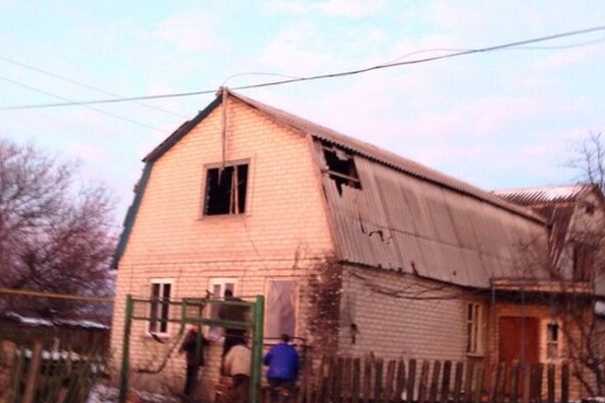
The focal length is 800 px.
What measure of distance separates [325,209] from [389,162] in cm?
321

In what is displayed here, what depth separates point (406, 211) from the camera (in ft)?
60.6

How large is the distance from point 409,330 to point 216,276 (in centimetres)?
450

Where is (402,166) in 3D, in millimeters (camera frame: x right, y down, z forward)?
(2419, -835, 19408)

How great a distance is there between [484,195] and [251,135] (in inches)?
337

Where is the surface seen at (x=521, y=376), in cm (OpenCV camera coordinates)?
(295, 235, 1084)

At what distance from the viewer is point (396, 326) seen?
1736 cm

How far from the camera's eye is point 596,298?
1805 cm

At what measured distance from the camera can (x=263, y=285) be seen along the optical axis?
1727 centimetres

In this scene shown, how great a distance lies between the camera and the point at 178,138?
771 inches

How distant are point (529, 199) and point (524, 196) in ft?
2.64

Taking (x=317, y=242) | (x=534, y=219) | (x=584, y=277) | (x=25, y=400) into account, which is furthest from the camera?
(x=534, y=219)

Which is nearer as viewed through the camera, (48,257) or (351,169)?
(351,169)

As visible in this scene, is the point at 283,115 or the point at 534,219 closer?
the point at 283,115

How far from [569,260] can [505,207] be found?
2.64m

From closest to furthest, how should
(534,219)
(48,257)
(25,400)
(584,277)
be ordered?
(25,400)
(584,277)
(534,219)
(48,257)

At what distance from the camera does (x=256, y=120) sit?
59.0 ft

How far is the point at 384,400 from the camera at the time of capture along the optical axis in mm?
11152

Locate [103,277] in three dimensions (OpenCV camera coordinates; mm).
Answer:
(-9698, 3701, 38997)

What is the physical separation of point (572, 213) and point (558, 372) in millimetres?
8001

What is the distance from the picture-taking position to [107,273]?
39.2 m

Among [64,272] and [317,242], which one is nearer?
[317,242]

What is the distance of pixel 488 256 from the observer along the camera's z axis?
69.5 feet
